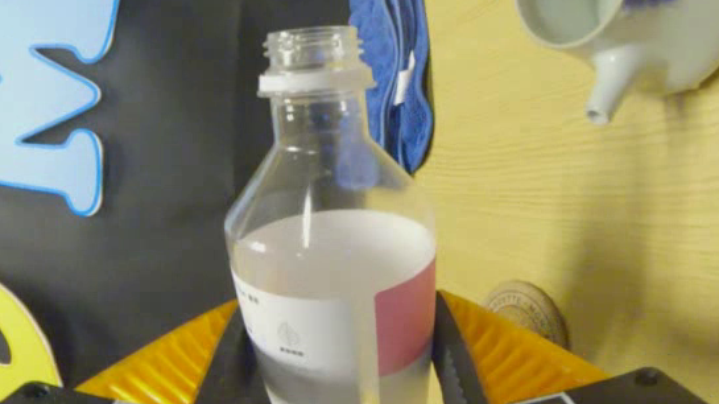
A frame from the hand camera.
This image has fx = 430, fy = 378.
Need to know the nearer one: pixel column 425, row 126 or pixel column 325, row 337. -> Pixel column 325, row 337
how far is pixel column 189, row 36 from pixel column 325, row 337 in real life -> ~21.8 inches
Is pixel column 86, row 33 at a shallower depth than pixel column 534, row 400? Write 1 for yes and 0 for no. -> 0
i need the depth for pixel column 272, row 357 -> ~4.5 inches
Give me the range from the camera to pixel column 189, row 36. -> ~20.1 inches
